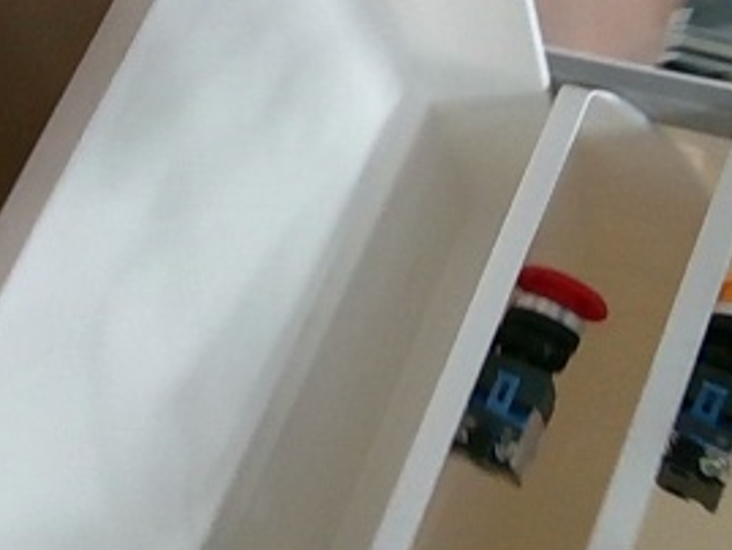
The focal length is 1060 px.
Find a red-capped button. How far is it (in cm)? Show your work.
Location: (548, 317)
Endpoints: (488, 463), (570, 276)
Size in pixels = sqrt((570 - 488)^2 + (463 - 276)^2) = 204 px
Physical size ≈ 7.6 cm
Distance from the camera = focal length * physical size / size in pixels = 1060 * 7.6 / 204 = 39.5 cm
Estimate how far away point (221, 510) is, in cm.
39.4
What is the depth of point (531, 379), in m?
0.38
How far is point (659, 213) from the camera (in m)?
0.42
